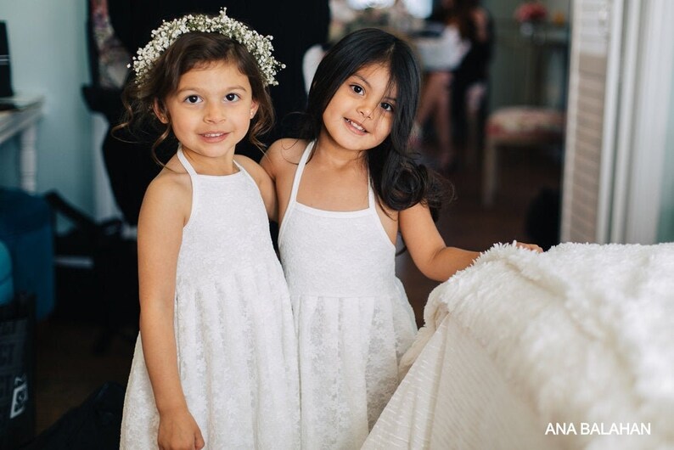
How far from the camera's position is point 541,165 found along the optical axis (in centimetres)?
660

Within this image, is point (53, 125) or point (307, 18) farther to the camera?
point (53, 125)

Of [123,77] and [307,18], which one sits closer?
[307,18]

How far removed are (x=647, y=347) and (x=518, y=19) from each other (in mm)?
7456

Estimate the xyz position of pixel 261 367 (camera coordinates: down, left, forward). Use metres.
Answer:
(0.25, 0.13, 1.42)

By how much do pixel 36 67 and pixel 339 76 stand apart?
1858mm

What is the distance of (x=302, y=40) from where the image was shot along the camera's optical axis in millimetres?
1850

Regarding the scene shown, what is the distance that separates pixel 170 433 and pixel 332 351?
0.37 meters

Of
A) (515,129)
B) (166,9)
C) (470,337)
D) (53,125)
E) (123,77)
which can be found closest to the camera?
(470,337)

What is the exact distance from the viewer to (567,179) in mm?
3555

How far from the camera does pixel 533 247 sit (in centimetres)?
136

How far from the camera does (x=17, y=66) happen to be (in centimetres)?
287

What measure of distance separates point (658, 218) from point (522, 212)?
1.95 m

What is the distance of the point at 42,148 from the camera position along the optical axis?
10.1ft

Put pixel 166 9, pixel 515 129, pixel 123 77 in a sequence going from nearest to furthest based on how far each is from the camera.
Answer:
pixel 166 9 < pixel 123 77 < pixel 515 129

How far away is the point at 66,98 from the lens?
303 cm

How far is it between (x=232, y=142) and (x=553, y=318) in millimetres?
634

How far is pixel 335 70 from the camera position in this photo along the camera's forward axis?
1.48 meters

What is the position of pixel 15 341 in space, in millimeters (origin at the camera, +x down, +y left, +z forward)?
(269, 741, 1858)

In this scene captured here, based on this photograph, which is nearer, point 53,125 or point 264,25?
point 264,25

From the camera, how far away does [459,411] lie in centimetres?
119

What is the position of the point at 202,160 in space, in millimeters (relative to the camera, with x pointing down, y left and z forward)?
(-111, 233, 1396)

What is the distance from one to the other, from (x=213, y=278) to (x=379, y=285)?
0.36 meters
